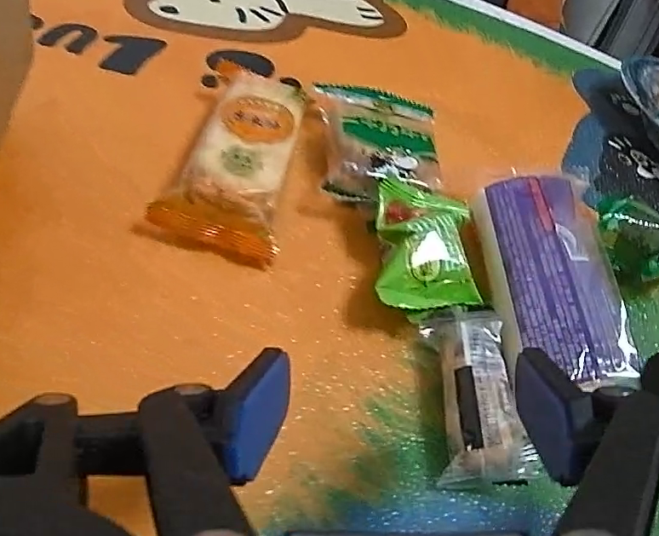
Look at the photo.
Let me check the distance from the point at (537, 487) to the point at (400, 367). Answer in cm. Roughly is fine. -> 6
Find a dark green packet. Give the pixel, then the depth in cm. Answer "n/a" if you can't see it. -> (636, 233), 26 centimetres
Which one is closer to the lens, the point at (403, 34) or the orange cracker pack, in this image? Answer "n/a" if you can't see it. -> orange cracker pack
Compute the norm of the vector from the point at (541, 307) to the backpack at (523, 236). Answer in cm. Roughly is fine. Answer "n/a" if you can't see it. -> n/a
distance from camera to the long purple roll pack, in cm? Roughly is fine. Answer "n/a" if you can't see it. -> 23
